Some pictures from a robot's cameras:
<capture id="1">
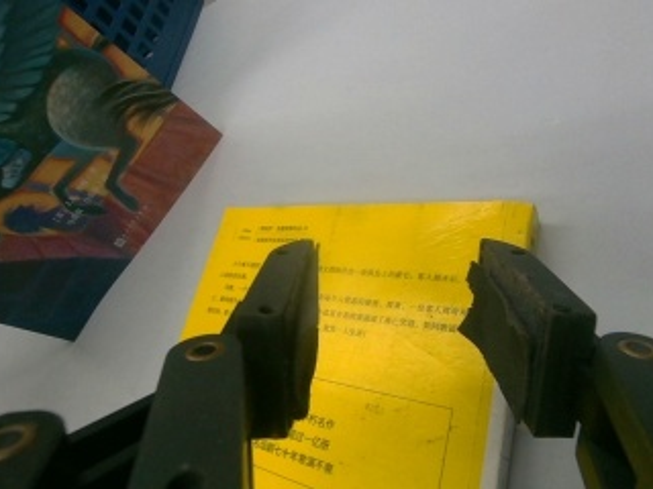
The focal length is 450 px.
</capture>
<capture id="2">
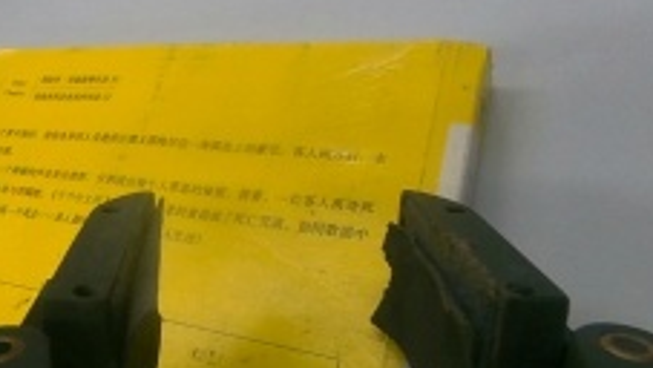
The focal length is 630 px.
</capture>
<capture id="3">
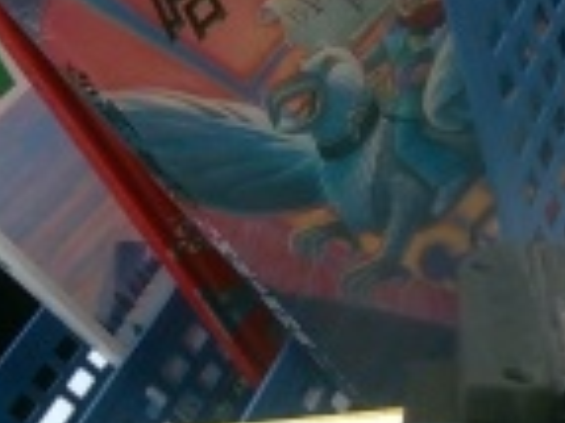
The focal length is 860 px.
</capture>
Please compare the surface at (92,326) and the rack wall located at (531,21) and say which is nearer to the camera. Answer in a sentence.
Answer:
From the camera's viewpoint, the closer of the surface at (92,326) and the rack wall located at (531,21) is the rack wall located at (531,21).
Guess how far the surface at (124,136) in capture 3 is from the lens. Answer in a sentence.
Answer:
Relative to the camera, the surface at (124,136) in capture 3 sits at a depth of 27.7 centimeters.
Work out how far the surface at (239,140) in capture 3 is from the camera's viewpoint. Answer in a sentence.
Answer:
The estimated depth of the surface at (239,140) in capture 3 from the camera is 29.0 centimeters.
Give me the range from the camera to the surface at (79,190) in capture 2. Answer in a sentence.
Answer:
The camera sees the surface at (79,190) in capture 2 at a depth of 14.5 centimeters.
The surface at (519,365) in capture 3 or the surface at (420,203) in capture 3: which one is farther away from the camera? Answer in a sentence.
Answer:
Of the pair the surface at (519,365) in capture 3 and the surface at (420,203) in capture 3, the one farther out is the surface at (420,203) in capture 3.
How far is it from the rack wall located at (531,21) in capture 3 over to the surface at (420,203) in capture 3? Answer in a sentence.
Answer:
The distance of the rack wall located at (531,21) in capture 3 from the surface at (420,203) in capture 3 is about 8.3 centimeters.
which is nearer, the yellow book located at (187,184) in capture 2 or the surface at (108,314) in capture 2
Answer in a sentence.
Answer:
Comparing how far the yellow book located at (187,184) in capture 2 and the surface at (108,314) in capture 2 are from the camera, the nearer is the surface at (108,314) in capture 2.
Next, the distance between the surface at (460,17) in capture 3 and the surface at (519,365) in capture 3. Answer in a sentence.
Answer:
A straight line from the surface at (460,17) in capture 3 to the surface at (519,365) in capture 3 would be 19.6 centimeters long.
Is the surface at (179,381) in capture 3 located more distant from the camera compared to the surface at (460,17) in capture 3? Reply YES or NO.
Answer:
YES
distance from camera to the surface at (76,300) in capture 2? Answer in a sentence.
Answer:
The z-distance from the camera to the surface at (76,300) in capture 2 is 6.7 centimeters.
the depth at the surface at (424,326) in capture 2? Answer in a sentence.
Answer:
Along the camera's viewing axis, the surface at (424,326) in capture 2 is 8.4 centimeters out.
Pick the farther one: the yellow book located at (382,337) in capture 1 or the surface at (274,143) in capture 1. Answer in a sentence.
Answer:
Measured from the camera, the farther of the yellow book located at (382,337) in capture 1 and the surface at (274,143) in capture 1 is the surface at (274,143) in capture 1.
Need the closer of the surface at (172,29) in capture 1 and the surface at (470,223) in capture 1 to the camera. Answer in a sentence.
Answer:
Between the surface at (172,29) in capture 1 and the surface at (470,223) in capture 1, the lens is nearest to the surface at (470,223) in capture 1.
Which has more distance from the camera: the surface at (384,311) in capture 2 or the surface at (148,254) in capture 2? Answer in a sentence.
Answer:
Between the surface at (384,311) in capture 2 and the surface at (148,254) in capture 2, the one that lies farther from the camera is the surface at (384,311) in capture 2.
